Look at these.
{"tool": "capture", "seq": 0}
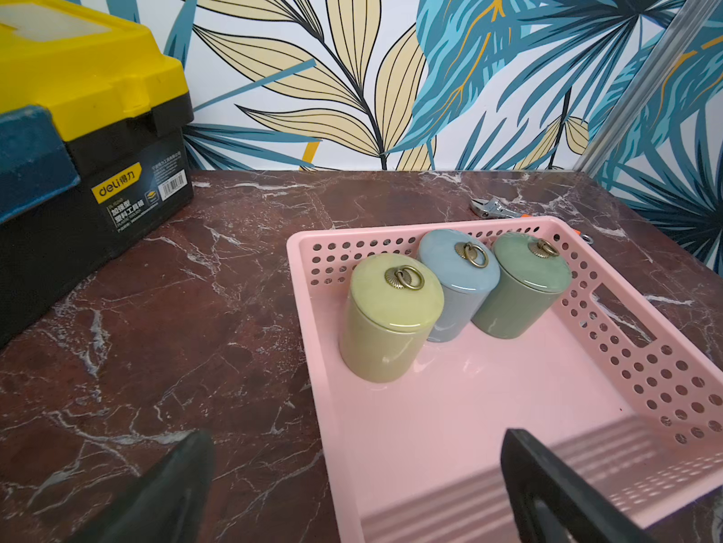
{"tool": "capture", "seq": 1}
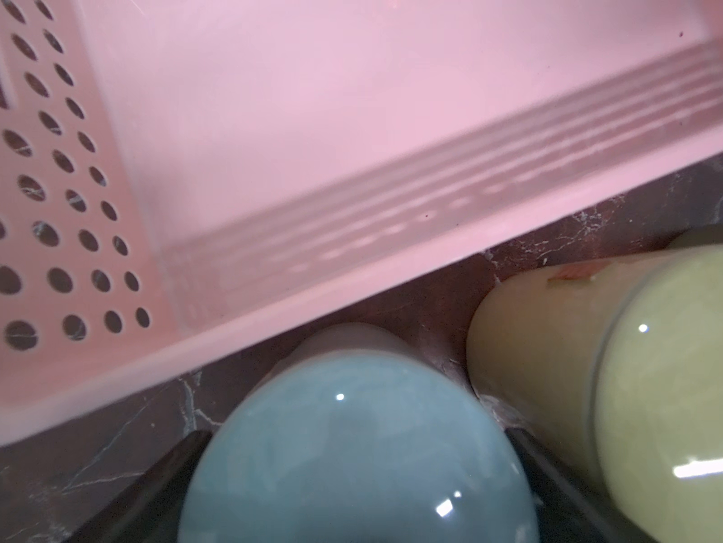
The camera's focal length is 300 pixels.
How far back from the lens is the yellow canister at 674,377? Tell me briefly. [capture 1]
0.067 meters, roughly.
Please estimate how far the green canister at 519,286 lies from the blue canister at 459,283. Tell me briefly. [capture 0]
0.071 meters
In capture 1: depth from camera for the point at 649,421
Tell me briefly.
The point at 649,421 sits about 0.067 meters away.
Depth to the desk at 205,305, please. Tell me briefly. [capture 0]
0.309 meters or so.
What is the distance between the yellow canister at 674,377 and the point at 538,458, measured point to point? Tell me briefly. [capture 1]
About 0.035 meters.
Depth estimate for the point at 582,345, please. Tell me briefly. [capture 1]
It's roughly 0.080 meters from the lens.
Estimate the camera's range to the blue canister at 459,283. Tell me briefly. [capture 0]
About 0.269 meters.
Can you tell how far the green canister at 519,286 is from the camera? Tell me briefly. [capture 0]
0.295 meters or so.
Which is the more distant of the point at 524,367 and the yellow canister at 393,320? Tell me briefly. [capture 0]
The more distant is the point at 524,367.
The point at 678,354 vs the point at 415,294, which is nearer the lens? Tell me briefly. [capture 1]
The point at 678,354, by the look of it.
